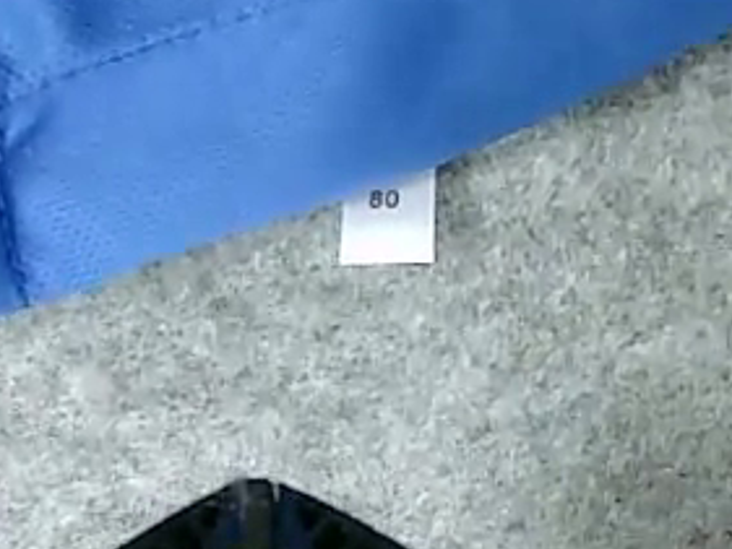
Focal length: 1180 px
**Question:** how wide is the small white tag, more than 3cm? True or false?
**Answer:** False

